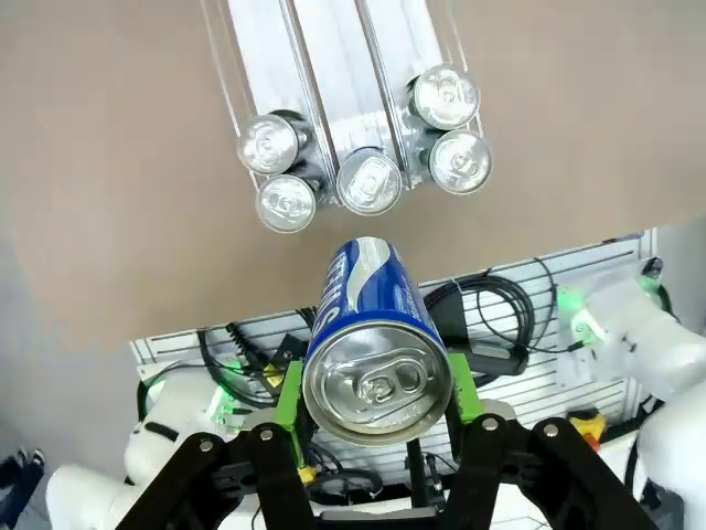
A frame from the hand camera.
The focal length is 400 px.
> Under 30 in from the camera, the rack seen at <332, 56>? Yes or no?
yes
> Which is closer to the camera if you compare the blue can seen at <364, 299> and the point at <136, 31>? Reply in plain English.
The nearer to the camera, of the blue can seen at <364, 299> and the point at <136, 31>, is the blue can seen at <364, 299>.
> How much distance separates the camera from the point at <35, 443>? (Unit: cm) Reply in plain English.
The z-distance from the camera to the point at <35, 443> is 201.0 cm.
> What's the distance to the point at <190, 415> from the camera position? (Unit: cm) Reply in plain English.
The point at <190, 415> lies at roughly 61.9 cm from the camera.
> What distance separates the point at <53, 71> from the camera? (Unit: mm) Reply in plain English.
The z-distance from the camera to the point at <53, 71> is 402 mm.
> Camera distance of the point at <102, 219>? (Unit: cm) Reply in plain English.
Measured from the camera, the point at <102, 219> is 48.1 cm away.
